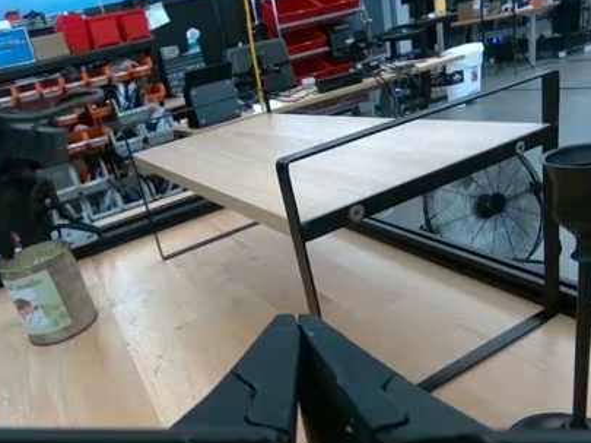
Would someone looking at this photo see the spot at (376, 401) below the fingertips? yes
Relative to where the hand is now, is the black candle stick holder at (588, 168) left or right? right
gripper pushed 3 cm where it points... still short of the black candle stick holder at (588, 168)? yes
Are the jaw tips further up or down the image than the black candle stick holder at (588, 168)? down
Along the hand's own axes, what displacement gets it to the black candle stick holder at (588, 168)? right 11.6 cm / up 2.3 cm / forward 7.7 cm
